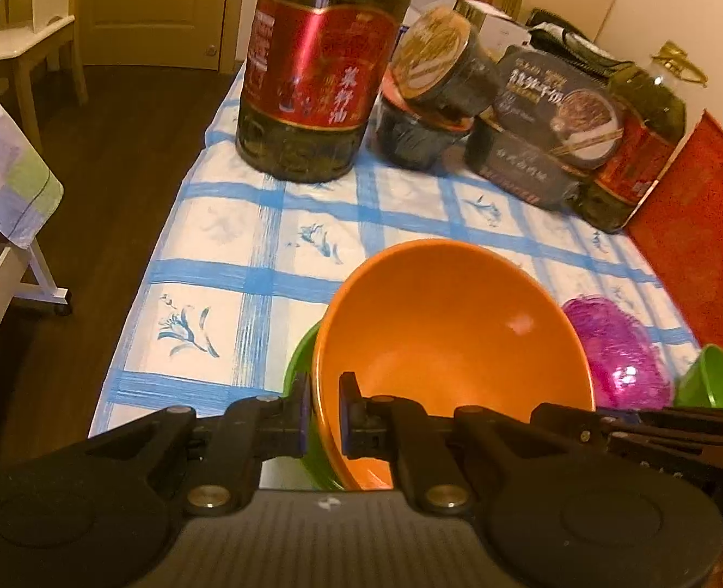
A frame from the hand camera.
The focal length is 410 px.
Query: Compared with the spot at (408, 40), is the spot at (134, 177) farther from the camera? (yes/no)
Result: yes
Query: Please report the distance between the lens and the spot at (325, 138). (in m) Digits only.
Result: 0.417
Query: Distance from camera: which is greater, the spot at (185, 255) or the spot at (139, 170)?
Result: spot at (139, 170)
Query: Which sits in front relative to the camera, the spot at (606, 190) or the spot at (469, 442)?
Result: spot at (469, 442)
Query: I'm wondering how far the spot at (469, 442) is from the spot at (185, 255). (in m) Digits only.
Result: 0.322
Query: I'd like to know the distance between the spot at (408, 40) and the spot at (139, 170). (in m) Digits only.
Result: 0.904
